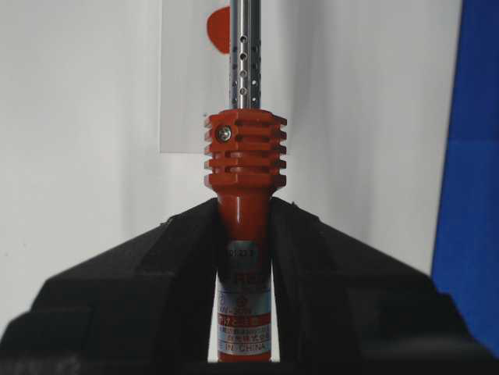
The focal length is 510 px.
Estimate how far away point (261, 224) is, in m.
0.15
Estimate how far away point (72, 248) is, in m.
0.22
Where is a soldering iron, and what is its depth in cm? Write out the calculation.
Position in the image: (243, 203)
Opposite edges: (205, 180), (285, 182)
Size in the image = √((285 − 205)² + (182 − 180)²) = 80 px
True size ≈ 2.4 cm
Distance from the camera = focal length × true size ÷ size in the image = 510 × 2.4 ÷ 80 = 15.3 cm
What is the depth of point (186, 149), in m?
0.21
